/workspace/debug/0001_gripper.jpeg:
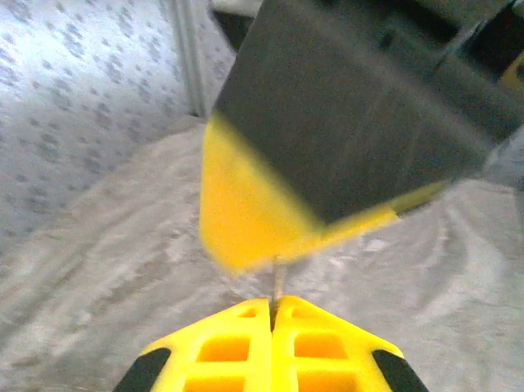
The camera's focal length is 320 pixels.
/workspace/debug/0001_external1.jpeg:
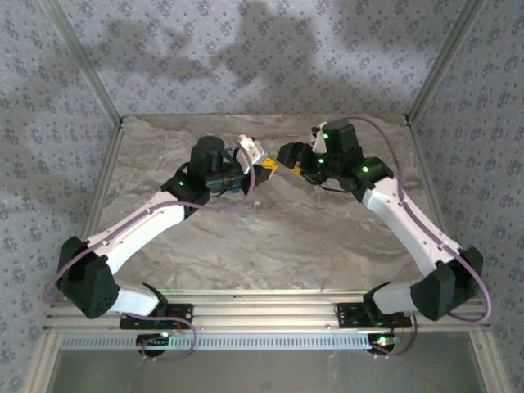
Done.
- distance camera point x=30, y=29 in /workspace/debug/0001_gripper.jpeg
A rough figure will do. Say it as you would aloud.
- Forty-five centimetres
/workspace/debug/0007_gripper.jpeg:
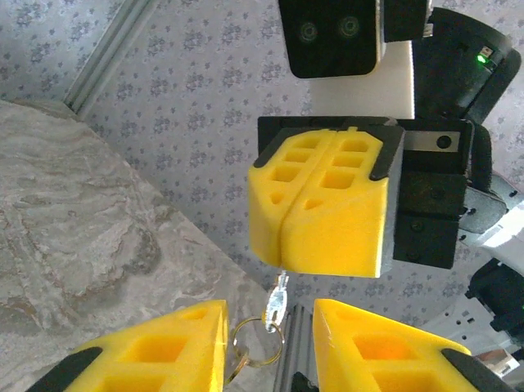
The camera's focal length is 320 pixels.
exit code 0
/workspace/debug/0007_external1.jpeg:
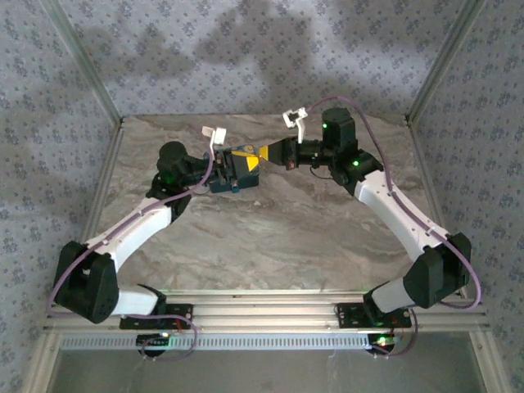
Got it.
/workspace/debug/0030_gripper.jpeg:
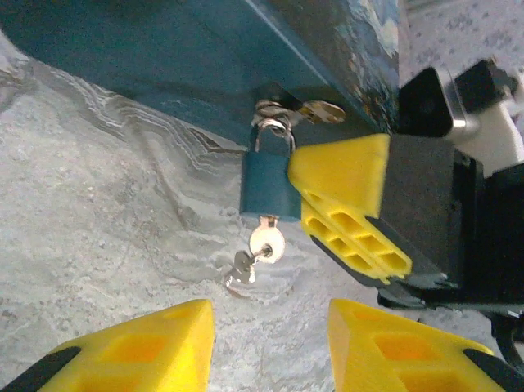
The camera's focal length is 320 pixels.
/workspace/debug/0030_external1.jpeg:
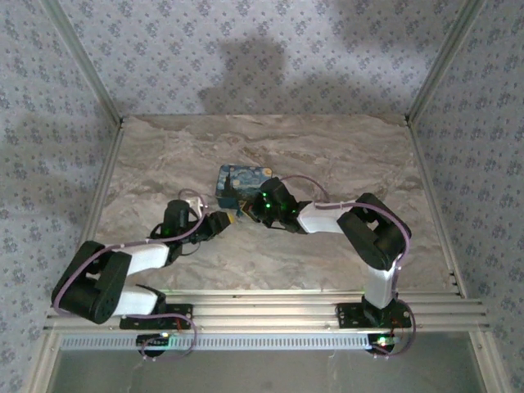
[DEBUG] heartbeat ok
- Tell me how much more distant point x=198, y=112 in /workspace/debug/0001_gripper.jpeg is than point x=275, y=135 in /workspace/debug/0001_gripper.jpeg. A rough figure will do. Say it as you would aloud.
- Seventy-six centimetres
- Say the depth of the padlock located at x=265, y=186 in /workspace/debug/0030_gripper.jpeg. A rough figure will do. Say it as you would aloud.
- Twelve centimetres
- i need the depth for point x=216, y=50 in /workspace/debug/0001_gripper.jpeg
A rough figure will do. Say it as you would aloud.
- Seventy-two centimetres
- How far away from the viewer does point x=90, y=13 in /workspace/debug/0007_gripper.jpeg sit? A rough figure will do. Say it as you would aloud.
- Sixty-two centimetres
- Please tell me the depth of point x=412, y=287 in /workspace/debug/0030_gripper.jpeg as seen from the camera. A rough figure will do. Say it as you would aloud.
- Fourteen centimetres
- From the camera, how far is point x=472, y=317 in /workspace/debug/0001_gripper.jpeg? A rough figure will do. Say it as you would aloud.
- Thirty-nine centimetres
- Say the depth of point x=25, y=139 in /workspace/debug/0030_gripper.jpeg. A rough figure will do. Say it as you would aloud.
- Ten centimetres
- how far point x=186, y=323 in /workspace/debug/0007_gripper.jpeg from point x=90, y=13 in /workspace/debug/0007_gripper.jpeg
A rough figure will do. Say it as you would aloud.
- Seventy-four centimetres
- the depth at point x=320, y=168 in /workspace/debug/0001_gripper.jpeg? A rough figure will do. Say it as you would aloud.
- Six centimetres
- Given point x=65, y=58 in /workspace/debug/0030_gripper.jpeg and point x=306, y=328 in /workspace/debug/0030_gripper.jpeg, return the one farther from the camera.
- Point x=306, y=328 in /workspace/debug/0030_gripper.jpeg
